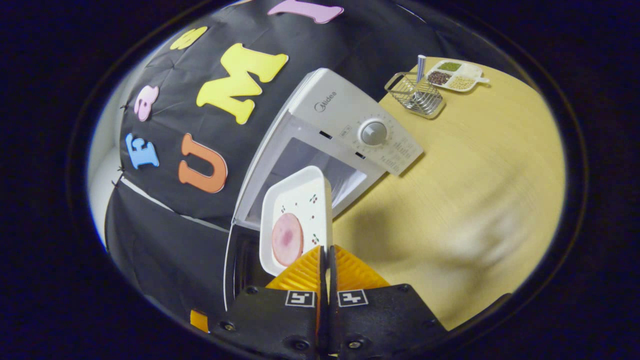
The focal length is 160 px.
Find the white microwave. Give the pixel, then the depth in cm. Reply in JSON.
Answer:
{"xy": [340, 124], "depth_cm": 20.2}

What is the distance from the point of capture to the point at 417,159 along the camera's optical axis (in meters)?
0.286

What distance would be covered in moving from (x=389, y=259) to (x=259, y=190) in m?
0.296

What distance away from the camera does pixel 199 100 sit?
428 mm

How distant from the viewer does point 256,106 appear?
51.4cm

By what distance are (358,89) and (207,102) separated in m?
0.628

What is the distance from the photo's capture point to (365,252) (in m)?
0.310

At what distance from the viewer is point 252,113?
0.530 metres

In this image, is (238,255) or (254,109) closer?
(238,255)

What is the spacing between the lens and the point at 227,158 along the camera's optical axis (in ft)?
2.098

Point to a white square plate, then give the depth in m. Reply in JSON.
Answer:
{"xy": [305, 200], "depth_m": 0.217}

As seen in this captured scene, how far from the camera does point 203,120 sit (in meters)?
0.496

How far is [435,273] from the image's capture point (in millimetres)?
165

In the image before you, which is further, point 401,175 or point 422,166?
point 401,175

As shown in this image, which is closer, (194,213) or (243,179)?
(243,179)

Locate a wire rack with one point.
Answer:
(418,95)

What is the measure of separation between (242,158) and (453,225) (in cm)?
76.1

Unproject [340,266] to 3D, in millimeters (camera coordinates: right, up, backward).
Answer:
(15, -70, -104)

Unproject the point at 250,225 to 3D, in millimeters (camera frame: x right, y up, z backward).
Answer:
(-173, -115, -355)

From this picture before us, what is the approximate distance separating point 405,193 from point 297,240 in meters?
0.221
